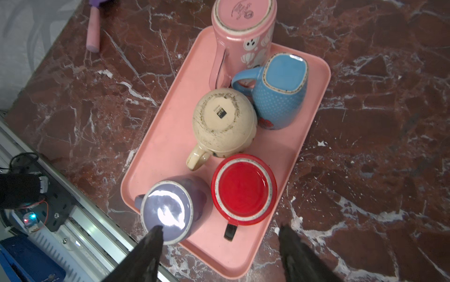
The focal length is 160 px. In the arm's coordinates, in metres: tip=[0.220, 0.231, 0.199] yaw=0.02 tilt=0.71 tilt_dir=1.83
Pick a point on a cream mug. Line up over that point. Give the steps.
Cream mug: at (224, 119)
Going straight down, the gripper lands at: (234, 206)
Error right in the picture ≈ -0.010 m
Error up in the picture ≈ 0.103 m
Picture right, in the arm's axes = (cos(yaw), sin(yaw)) = (cos(0.02), sin(0.02)) = (1.000, 0.020)
Picture up, in the arm's axes = (-sin(yaw), cos(yaw)) = (-0.020, 1.000)
Move = error right × picture right + error up × picture up = -0.010 × (1.000, 0.020) + 0.103 × (-0.020, 1.000) = (-0.012, 0.103) m
New position = tip + move = (0.220, 0.231) + (-0.012, 0.103) = (0.208, 0.334) m
Length of the move = √((-0.012)² + 0.103²) = 0.104 m
Lined up before moving (within 0.02 m)? 0.104 ≥ 0.02, so no
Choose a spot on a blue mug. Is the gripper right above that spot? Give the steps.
Blue mug: at (279, 92)
Going straight down, the gripper lands at: (234, 206)
Error right in the picture ≈ 0.059 m
Error up in the picture ≈ 0.124 m
Picture right, in the arm's axes = (cos(yaw), sin(yaw)) = (cos(0.02), sin(0.02)) = (1.000, 0.020)
Picture up, in the arm's axes = (-sin(yaw), cos(yaw)) = (-0.020, 1.000)
Move = error right × picture right + error up × picture up = 0.059 × (1.000, 0.020) + 0.124 × (-0.020, 1.000) = (0.057, 0.125) m
New position = tip + move = (0.220, 0.231) + (0.057, 0.125) = (0.277, 0.356) m
Length of the move = √(0.057² + 0.125²) = 0.137 m
Lined up (within 0.02 m)? 0.137 ≥ 0.02, so no
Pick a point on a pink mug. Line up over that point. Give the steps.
Pink mug: at (242, 19)
Going straight down, the gripper lands at: (234, 206)
Error right in the picture ≈ 0.021 m
Error up in the picture ≈ 0.219 m
Picture right, in the arm's axes = (cos(yaw), sin(yaw)) = (cos(0.02), sin(0.02)) = (1.000, 0.020)
Picture up, in the arm's axes = (-sin(yaw), cos(yaw)) = (-0.020, 1.000)
Move = error right × picture right + error up × picture up = 0.021 × (1.000, 0.020) + 0.219 × (-0.020, 1.000) = (0.017, 0.219) m
New position = tip + move = (0.220, 0.231) + (0.017, 0.219) = (0.237, 0.450) m
Length of the move = √(0.017² + 0.219²) = 0.220 m
Lined up before moving (within 0.02 m)? 0.220 ≥ 0.02, so no
